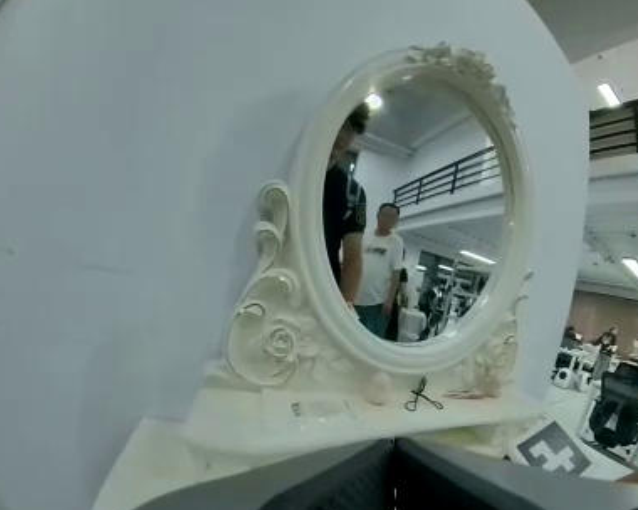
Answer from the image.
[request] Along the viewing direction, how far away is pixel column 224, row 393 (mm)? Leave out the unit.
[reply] 376
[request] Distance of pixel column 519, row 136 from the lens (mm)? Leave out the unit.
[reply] 489
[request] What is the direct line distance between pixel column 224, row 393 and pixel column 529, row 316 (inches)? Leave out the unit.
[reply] 30.5
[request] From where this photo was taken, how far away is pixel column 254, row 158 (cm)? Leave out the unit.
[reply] 42.8
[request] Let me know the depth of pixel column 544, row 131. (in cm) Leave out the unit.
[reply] 56.4
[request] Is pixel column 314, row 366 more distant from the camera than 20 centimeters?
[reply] Yes.
